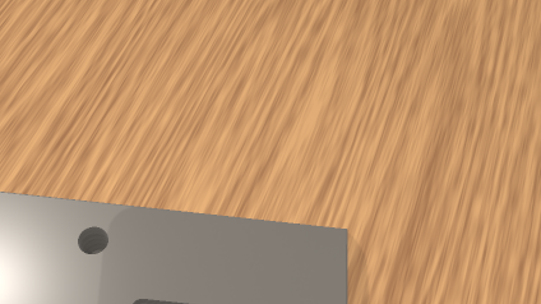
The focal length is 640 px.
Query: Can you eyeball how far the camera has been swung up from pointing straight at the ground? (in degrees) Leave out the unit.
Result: 34
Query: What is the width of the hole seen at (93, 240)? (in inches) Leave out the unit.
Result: 0.3
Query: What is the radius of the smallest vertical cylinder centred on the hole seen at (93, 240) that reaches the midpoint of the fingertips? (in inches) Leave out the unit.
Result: 1.9
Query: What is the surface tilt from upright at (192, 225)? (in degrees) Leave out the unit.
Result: 90
